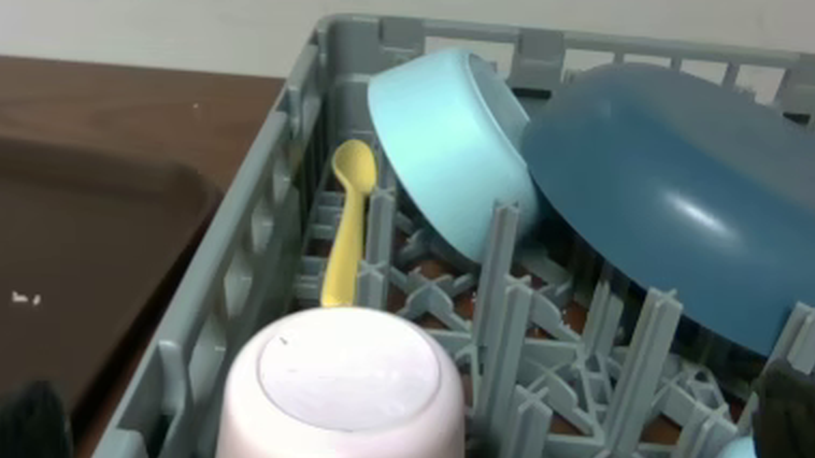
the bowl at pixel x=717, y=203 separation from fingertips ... 22 centimetres
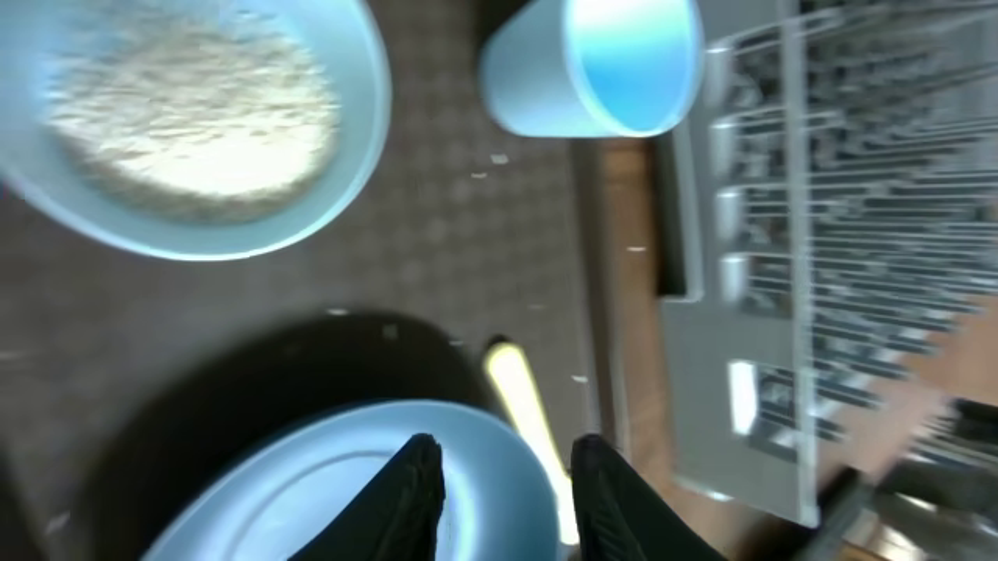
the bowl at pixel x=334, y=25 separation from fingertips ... 17 centimetres
